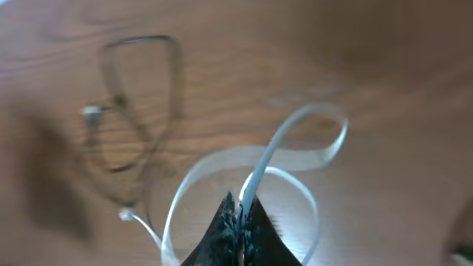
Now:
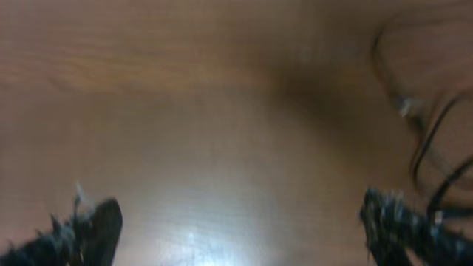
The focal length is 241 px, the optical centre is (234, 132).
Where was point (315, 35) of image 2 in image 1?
[283, 83]
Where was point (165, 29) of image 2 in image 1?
[151, 113]
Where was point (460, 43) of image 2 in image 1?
[450, 51]
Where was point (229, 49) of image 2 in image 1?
[207, 118]
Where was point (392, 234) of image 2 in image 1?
on the gripper
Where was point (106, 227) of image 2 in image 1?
on the gripper
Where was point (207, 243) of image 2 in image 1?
out of view
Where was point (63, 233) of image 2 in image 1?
on the gripper
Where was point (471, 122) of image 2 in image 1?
out of view
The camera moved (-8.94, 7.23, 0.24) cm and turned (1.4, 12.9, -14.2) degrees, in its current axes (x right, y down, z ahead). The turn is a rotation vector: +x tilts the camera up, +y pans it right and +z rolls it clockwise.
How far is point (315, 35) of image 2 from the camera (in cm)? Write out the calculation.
Match in image 1: (283, 83)
Lens distortion: small
With the camera's turn undone = (283, 83) rotated by (-1.4, -12.9, 14.2) degrees = (238, 97)
Parallax in x = 238 − 315 = -77 px
Pixels from centre = 238 − 234 = 4 px
Depth = (focal length × move right − pixels from centre × move ahead) / parallax = (241 × (-8.94) − 4 × 0.24) / (-77) = (-2154.54 − 0.96) / (-77) = -2155.5 / (-77) = 28.0 cm
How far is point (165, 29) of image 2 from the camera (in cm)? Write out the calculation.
Match in image 1: (151, 113)
Lens distortion: small
With the camera's turn undone = (151, 113) rotated by (-1.4, -12.9, 14.2) degrees = (93, 88)
Parallax in x = 93 − 165 = -72 px
Pixels from centre = 93 − 234 = -141 px
Depth = (focal length × move right − pixels from centre × move ahead) / parallax = (241 × (-8.94) − (-141) × 0.24) / (-72) = (-2154.54 − (-33.84)) / (-72) = -2120.7 / (-72) = 29.5 cm
